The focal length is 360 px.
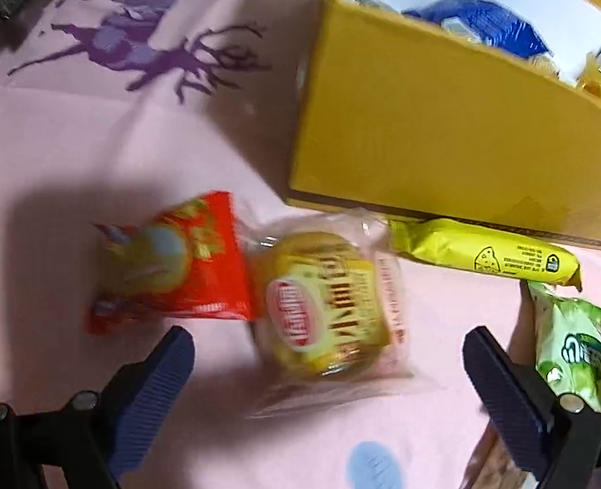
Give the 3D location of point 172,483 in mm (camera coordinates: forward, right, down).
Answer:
(132, -63, 113)

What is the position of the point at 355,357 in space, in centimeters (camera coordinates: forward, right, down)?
(13.3, 2.1, 4.4)

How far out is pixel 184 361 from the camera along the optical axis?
105 mm

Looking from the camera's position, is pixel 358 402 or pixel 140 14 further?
pixel 140 14

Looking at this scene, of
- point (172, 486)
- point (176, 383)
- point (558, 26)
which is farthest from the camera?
point (558, 26)

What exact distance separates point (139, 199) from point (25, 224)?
0.079 metres

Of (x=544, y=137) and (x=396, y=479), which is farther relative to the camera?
(x=396, y=479)

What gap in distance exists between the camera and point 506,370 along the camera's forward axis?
80 millimetres

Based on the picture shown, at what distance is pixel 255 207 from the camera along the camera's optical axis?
187 mm

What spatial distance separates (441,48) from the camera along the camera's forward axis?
86 mm

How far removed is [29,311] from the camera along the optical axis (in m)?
0.149

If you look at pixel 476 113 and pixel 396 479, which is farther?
pixel 396 479

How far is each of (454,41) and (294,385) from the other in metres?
0.140

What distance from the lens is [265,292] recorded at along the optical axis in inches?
5.70

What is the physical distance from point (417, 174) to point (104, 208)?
0.164 m

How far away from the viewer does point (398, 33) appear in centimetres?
8.4

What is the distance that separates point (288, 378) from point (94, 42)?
11.25 inches

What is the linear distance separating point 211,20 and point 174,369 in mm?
266

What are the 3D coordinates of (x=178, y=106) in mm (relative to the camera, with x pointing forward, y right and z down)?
(204, -78, -86)

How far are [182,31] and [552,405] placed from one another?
1.024 ft

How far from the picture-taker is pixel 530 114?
0.102 meters

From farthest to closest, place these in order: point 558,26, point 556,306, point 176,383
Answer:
point 558,26 → point 556,306 → point 176,383

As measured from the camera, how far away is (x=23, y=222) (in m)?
0.165
